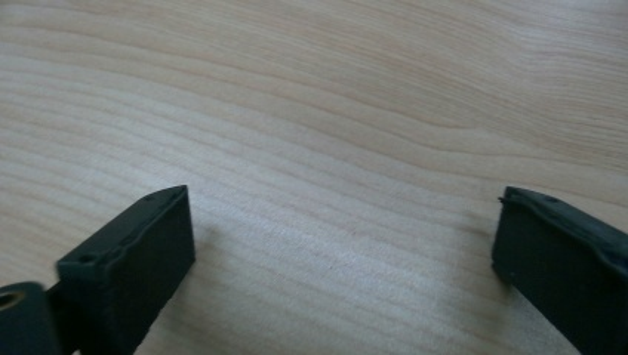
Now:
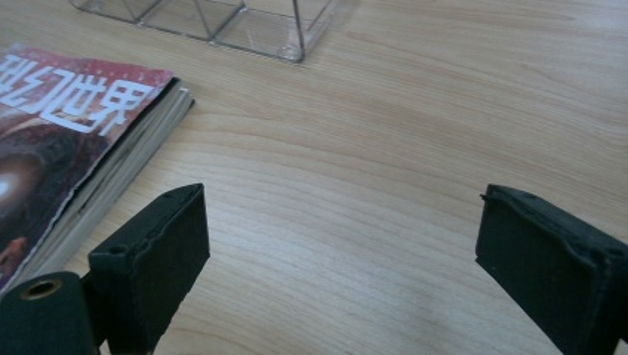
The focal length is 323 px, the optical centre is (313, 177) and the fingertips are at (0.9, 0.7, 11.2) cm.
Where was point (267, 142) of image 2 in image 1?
[90, 42]
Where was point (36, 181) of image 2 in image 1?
out of view
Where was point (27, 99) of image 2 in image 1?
out of view
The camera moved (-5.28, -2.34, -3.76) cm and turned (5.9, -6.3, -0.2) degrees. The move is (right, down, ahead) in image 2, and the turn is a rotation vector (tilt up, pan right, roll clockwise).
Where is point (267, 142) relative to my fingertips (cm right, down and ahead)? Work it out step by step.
Match in image 1: (90, 42)
Lens distortion: small
With the camera's turn undone = (90, 42) rotated by (-5.9, 6.3, 0.2) degrees = (146, 86)
Parallax in x = 146 - 267 = -121 px
Pixels from centre = 146 - 313 = -167 px
Depth = (focal length * move right - pixels from centre * move ahead) / parallax = (323 * (-5.28) - (-167) * (-3.76)) / (-121) = (-1705.44 - 627.92) / (-121) = -2333.36 / (-121) = 19.3 cm
Right of the camera = (x - centre x) * depth / focal length = (267 - 313) * 19.3 / 323 = -2.7 cm
Down from the camera = (y - centre y) * depth / focal length = (142 - 177) * 19.3 / 323 = -2.1 cm
Offset = (right, down, depth) - fingertips = (-2.7, -2.1, 19.3) - (0.9, 0.7, 11.2) = (-3.6, -2.8, 8.1) cm
Would closing now pinch that exact spot? no
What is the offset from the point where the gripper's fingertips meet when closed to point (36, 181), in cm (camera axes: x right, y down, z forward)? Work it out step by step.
Match in image 1: out of view, so can't triangulate
Depth: about 17.7 cm
Right of the camera: about -15.4 cm
Down from the camera: about 0.2 cm
Offset = (right, down, depth) - fingertips = (-15.4, 0.2, 17.7) - (0.9, 0.7, 11.2) = (-16.3, -0.5, 6.5) cm
Would closing now pinch that exact spot? no
